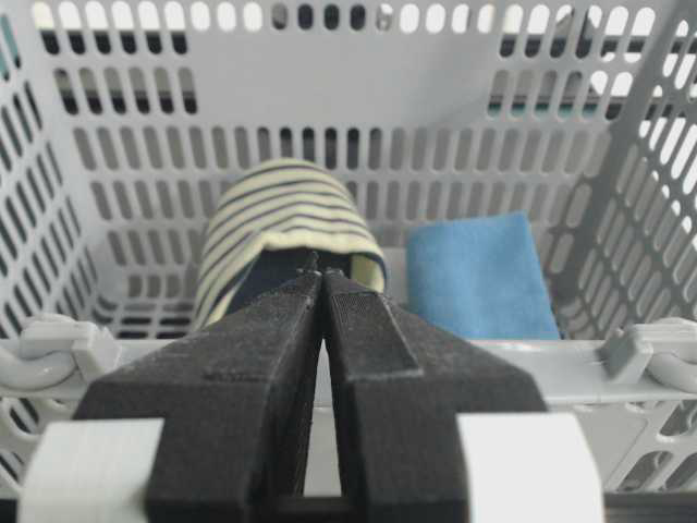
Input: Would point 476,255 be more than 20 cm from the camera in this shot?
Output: Yep.
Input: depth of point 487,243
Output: 0.437 m.
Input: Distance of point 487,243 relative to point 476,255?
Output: 0.012 m.
